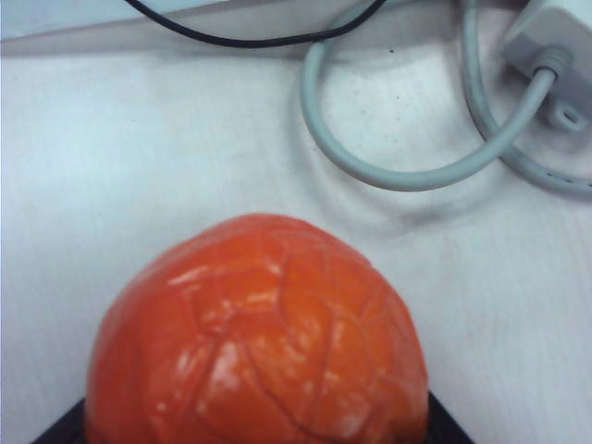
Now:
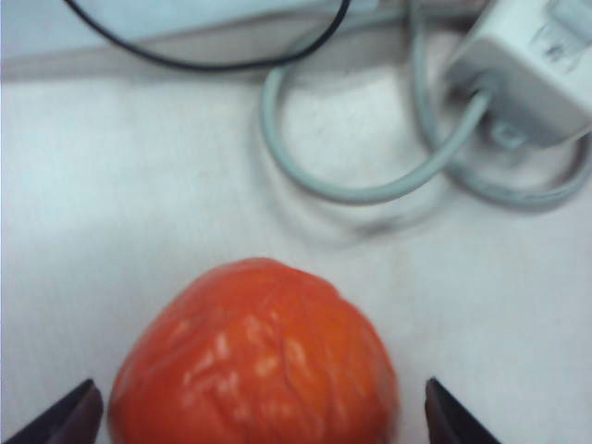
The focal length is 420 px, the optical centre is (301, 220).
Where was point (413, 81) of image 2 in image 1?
[463, 60]
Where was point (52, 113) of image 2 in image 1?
[81, 89]
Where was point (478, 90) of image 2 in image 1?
[540, 68]
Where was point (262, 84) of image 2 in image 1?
[302, 61]
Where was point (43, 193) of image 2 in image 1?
[71, 173]
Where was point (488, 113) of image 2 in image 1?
[549, 94]
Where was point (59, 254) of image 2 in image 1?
[87, 238]
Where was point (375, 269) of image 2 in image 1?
[423, 261]
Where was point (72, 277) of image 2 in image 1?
[100, 263]
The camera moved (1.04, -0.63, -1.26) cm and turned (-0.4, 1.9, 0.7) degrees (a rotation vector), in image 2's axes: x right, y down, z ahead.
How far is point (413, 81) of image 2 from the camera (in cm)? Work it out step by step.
Same point in image 1: (463, 60)
Lens distortion: small
With the camera's turn undone = (463, 60) rotated by (0.4, -1.9, -0.7) degrees = (446, 57)
Disparity in x = 446 − 413 = 33 px
Pixels from centre = 446 − 301 = 145 px
Depth = (focal length × move right − pixels from centre × move ahead) / disparity = (420 × 1.04 − 145 × (-1.26)) / 33 = (436.8 − (-182.7)) / 33 = 619.5 / 33 = 18.8 cm
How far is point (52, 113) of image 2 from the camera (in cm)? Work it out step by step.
Same point in image 1: (81, 89)
Lens distortion: small
With the camera's turn undone = (81, 89) rotated by (0.4, -1.9, -0.7) degrees = (61, 86)
Disparity in y = 86 − 113 = -27 px
Pixels from centre = 86 − 220 = -134 px
Depth = (focal length × move down − pixels from centre × move ahead) / disparity = (420 × (-0.63) − (-134) × (-1.26)) / (-27) = (-264.6 − 168.84) / (-27) = -433.44 / (-27) = 16.1 cm
